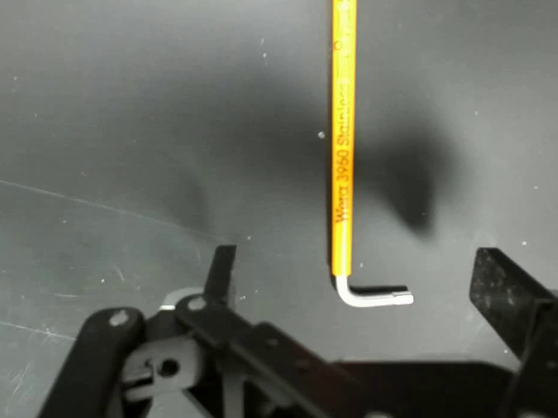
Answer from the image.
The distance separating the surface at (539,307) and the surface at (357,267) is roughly 7.7 cm.
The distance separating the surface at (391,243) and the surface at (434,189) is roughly 2.9 cm.
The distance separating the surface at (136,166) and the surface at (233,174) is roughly 3.8 cm.
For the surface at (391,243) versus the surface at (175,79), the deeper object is the surface at (391,243).
